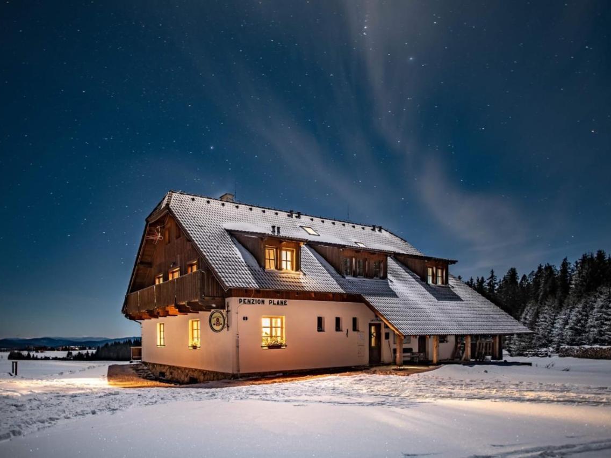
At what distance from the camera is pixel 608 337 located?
38.1 meters

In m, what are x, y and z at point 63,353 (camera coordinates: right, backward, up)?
(-31.48, -61.82, -16.24)

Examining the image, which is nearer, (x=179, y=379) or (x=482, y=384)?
(x=482, y=384)

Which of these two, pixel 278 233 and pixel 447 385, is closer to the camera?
pixel 447 385

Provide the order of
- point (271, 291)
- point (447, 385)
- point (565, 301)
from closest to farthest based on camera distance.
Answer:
point (447, 385) → point (271, 291) → point (565, 301)

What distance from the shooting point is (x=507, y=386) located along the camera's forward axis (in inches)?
548

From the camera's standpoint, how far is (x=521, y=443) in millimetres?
7283

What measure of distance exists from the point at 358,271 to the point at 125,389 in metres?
14.0

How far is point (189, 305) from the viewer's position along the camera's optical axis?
20933mm

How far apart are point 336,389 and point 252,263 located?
330 inches

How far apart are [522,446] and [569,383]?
8673mm

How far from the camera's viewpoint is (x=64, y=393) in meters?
13.1

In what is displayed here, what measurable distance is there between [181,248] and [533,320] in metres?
49.0

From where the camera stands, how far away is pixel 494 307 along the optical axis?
95.9ft

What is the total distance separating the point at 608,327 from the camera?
38.5m

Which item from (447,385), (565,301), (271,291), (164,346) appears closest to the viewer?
(447,385)

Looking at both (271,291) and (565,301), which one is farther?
(565,301)

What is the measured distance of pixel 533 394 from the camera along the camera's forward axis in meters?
12.1

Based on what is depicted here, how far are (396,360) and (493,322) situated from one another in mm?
7402

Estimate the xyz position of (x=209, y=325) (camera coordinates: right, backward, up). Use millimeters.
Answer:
(-4136, -20527, -4161)

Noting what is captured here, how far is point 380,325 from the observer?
24.3m

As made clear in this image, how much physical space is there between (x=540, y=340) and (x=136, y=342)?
46.4 metres

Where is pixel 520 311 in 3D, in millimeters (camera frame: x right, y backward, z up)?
(33399, -73708, -12852)
